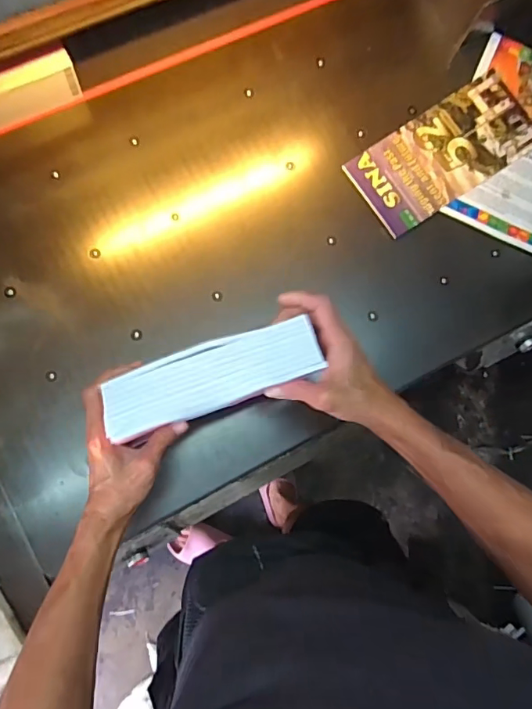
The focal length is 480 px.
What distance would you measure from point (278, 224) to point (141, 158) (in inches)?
8.06

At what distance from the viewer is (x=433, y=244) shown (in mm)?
672

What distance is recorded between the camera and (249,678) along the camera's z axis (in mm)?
318

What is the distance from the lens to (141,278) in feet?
2.023

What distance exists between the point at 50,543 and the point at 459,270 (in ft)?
2.097

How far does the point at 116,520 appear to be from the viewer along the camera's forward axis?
0.447m

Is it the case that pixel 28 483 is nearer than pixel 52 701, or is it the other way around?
pixel 52 701

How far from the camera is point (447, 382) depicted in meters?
1.600

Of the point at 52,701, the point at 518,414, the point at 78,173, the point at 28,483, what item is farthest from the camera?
the point at 518,414

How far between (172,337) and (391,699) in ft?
1.510

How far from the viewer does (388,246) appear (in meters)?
0.662

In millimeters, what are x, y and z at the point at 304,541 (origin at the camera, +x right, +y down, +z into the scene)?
(47, 230, 575)

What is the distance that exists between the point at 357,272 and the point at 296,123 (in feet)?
0.755

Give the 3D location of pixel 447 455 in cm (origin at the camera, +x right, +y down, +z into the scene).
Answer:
(17.0, 9.4, 44.6)

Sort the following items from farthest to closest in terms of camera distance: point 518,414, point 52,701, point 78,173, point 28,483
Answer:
point 518,414
point 78,173
point 28,483
point 52,701

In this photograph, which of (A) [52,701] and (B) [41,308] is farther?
(B) [41,308]

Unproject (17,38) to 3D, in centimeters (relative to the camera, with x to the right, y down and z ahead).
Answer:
(-28.6, -36.3, 55.7)

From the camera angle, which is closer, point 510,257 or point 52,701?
point 52,701

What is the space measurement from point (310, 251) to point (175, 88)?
294mm

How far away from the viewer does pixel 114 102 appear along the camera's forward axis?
0.661m

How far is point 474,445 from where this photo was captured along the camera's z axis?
5.158 feet

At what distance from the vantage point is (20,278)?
60.0 cm

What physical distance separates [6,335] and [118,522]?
0.964 feet
